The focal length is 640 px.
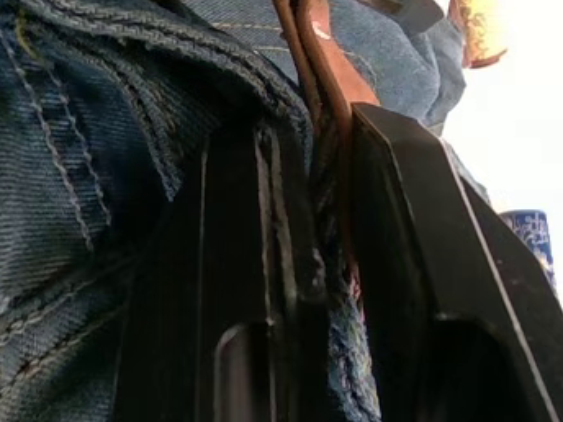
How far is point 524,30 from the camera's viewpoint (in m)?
0.57

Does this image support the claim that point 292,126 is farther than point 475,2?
No

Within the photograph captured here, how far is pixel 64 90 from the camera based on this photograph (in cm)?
8.8

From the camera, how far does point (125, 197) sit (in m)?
0.10

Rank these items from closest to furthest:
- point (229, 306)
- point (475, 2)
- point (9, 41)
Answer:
point (229, 306), point (9, 41), point (475, 2)

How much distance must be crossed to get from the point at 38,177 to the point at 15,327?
0.02 meters

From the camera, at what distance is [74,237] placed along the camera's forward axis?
0.302 feet

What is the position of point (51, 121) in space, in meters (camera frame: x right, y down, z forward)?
(-0.033, -0.013, 0.088)

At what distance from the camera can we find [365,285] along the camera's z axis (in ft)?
0.26

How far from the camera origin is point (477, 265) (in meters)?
0.07

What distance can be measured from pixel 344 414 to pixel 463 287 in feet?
0.11

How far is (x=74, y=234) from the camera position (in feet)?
0.30

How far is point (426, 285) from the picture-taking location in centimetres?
6.3

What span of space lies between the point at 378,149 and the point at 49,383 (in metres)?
0.05

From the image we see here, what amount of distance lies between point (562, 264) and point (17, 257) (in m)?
0.60

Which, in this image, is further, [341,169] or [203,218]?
[341,169]

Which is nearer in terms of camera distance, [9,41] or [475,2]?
[9,41]

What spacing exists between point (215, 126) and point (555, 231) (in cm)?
57.1

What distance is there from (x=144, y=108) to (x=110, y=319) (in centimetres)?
3.2

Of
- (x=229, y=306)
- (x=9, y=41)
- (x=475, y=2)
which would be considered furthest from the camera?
(x=475, y=2)

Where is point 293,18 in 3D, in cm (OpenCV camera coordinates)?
(0.2, -3.0, 9.8)

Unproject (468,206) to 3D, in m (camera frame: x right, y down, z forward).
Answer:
(0.020, -0.001, 0.071)

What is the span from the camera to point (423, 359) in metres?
0.06
